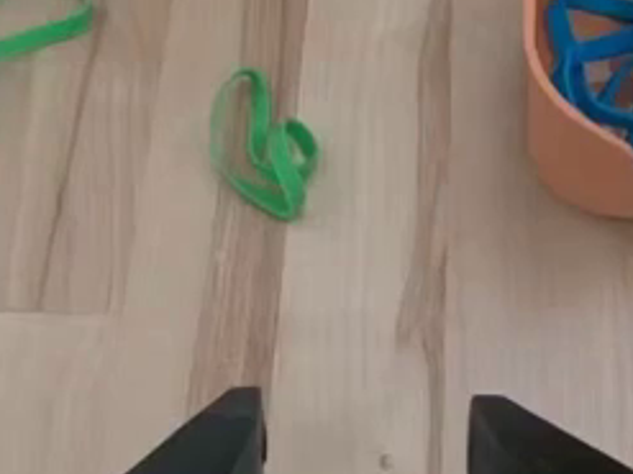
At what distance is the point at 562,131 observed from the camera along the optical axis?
0.687 ft

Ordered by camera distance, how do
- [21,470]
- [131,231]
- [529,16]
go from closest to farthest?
[529,16], [21,470], [131,231]

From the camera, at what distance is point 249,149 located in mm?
260

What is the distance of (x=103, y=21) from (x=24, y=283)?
95 millimetres

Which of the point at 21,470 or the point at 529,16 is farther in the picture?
the point at 21,470

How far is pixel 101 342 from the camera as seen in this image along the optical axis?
24.1 centimetres

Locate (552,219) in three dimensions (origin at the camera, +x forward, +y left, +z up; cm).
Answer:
(24.2, -6.8, 0.5)

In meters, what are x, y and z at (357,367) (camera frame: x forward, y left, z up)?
(0.231, -0.011, -0.036)

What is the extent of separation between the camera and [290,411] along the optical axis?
8.97 inches

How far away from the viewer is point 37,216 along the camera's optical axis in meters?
0.259

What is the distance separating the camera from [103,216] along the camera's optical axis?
0.257m

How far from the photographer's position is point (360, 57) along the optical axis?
0.885 feet

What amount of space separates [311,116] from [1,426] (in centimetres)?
13.1

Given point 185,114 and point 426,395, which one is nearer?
point 426,395

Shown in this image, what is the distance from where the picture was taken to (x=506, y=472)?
9.2 cm

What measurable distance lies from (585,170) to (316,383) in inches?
3.59

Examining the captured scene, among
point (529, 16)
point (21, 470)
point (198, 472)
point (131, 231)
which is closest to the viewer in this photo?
point (198, 472)

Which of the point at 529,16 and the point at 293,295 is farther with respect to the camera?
the point at 293,295

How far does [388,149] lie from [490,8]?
0.060 metres

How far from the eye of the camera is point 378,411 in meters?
0.226

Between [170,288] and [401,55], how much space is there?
10.3 centimetres

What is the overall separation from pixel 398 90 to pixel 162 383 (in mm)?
115

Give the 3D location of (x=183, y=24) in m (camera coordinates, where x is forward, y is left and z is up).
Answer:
(0.281, 0.045, 0.071)
